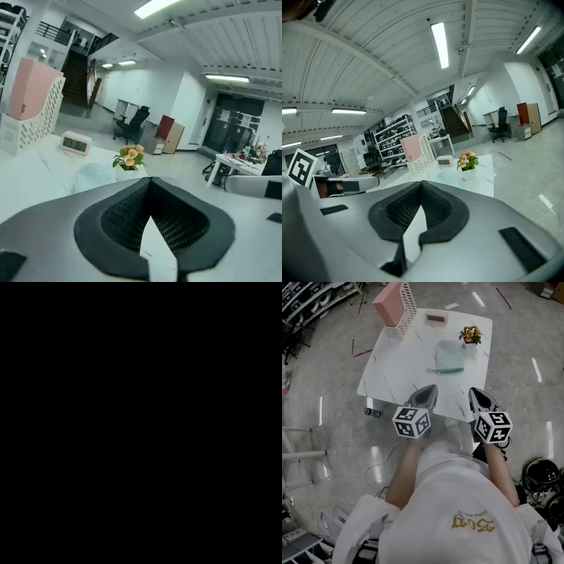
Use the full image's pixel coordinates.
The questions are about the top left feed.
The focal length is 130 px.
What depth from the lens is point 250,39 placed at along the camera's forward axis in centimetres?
146.2

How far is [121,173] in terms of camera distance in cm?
46.8

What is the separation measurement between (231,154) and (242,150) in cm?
55.0

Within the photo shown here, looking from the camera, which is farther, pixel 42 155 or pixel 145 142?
pixel 145 142

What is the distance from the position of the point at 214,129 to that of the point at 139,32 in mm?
3917

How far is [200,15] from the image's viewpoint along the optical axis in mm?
1423

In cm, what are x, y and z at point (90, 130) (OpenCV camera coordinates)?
(-124.0, -22.1, 317.9)

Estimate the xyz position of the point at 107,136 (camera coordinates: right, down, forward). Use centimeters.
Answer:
(-83.3, -10.6, 325.7)

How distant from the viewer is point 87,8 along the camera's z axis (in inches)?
76.71

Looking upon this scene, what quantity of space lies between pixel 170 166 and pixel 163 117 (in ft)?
4.271

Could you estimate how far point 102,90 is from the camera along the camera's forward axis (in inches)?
200.19

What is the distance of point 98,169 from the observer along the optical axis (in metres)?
0.415

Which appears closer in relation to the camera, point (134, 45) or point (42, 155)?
point (42, 155)

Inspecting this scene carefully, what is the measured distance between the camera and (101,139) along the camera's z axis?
2.918 m

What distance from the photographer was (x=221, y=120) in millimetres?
4138

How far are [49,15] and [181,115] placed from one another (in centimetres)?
532.9
